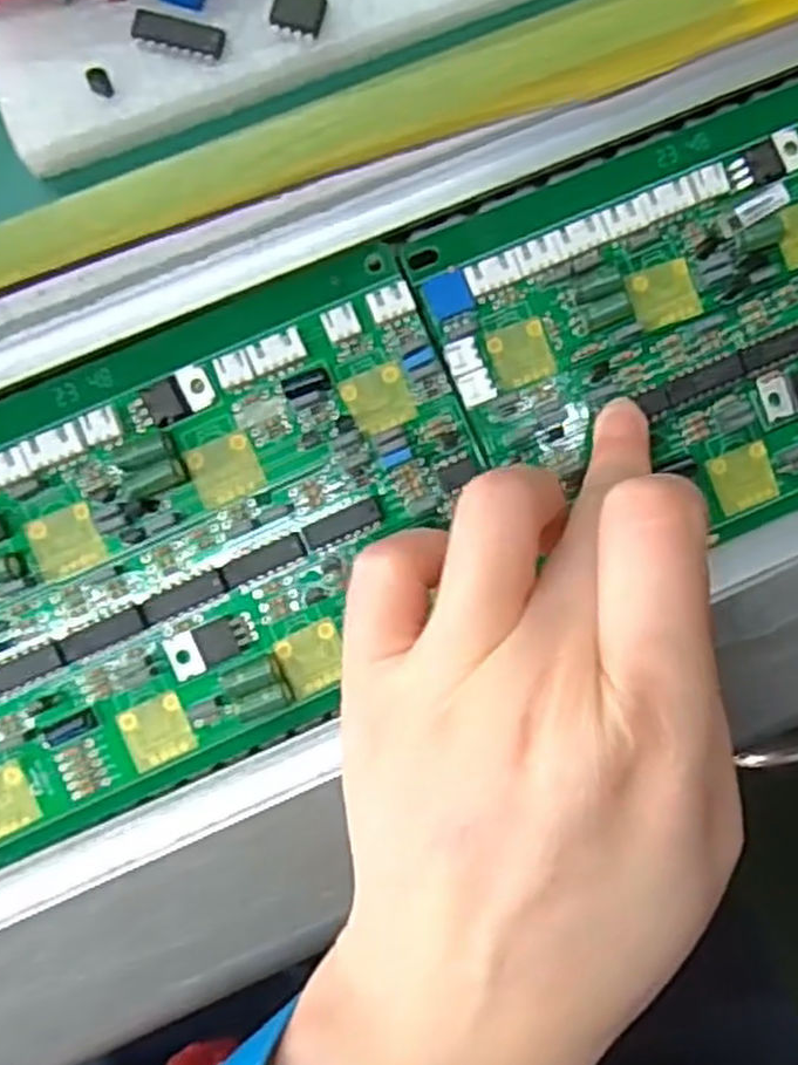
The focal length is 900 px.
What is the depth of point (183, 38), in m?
0.192
